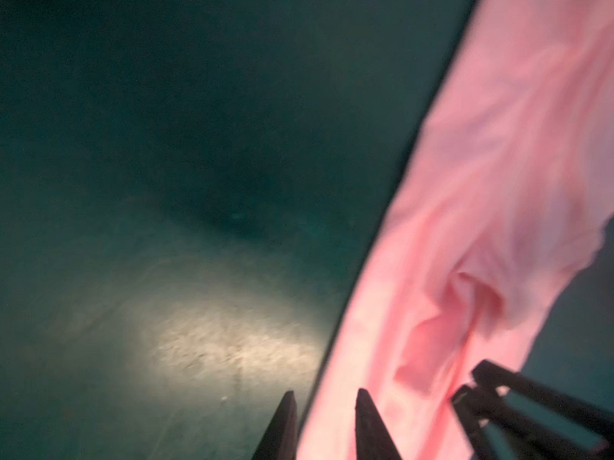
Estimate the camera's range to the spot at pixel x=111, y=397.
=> Approximately 14 centimetres
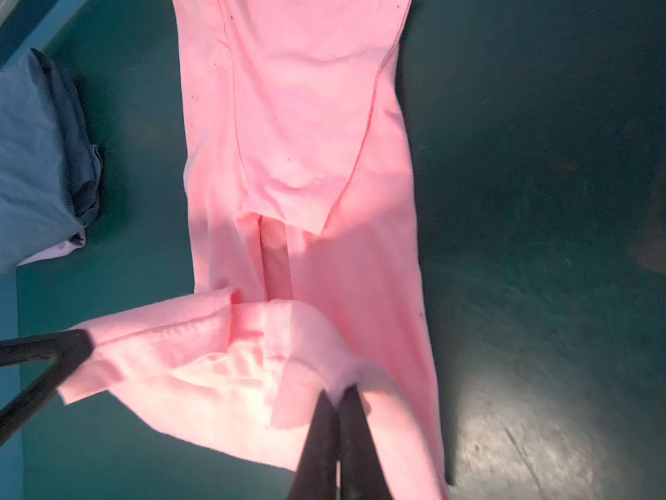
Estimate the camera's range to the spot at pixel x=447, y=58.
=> Approximately 18 centimetres
